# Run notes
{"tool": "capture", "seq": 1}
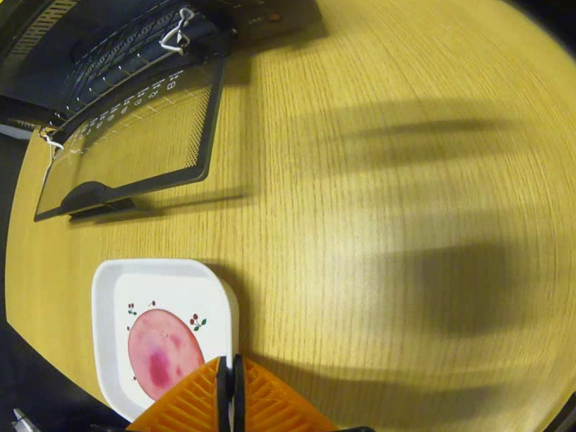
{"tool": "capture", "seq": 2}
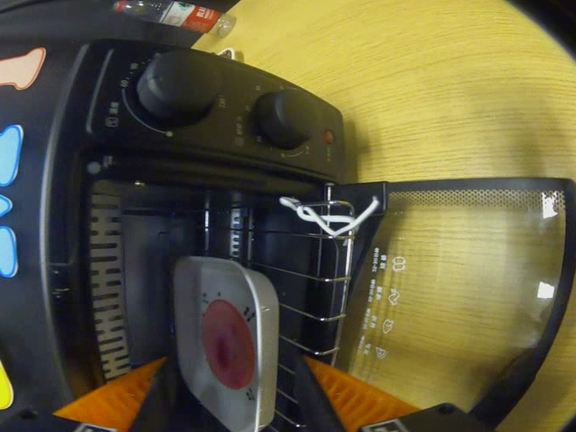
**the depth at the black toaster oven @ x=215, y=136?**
120 mm

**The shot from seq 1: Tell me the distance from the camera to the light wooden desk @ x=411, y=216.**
130 mm

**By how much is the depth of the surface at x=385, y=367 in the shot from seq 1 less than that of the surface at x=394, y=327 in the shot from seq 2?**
46 mm

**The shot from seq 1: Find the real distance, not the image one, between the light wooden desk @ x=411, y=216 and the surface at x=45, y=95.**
392 mm

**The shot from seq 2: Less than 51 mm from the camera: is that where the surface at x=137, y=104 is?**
nope

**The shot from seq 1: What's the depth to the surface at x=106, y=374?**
156 mm

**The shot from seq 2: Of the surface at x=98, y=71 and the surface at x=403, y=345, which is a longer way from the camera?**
the surface at x=403, y=345

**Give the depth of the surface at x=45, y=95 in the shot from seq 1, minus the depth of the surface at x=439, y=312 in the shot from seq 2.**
69 mm

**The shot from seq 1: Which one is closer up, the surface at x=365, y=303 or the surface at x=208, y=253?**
the surface at x=365, y=303

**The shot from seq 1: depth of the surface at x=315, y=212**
149 mm

